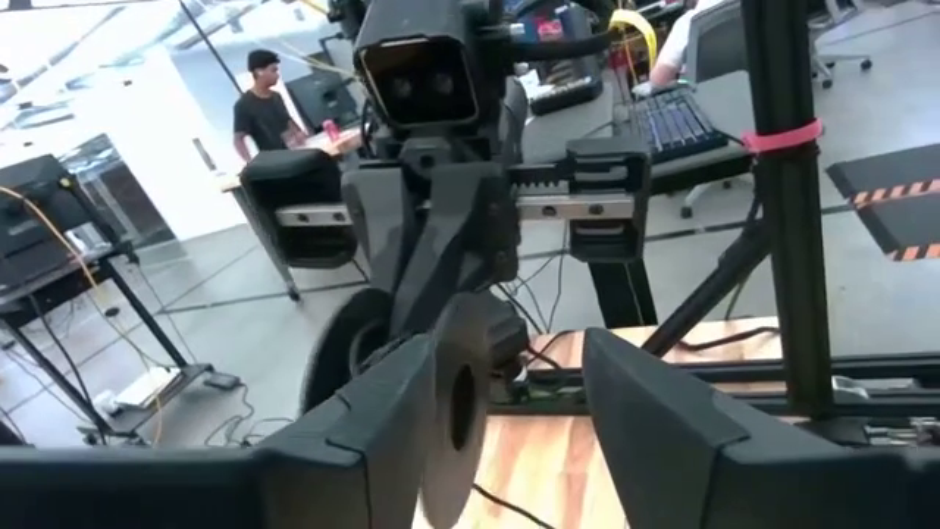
end effector lateral offset to the disc located at (x=456, y=397) ... Left by 15 millimetres.
EE-frame vertical error the disc located at (x=456, y=397) ... Down by 27 millimetres.
fingertips to the disc located at (x=456, y=397) along approach axis ... 21 millimetres.
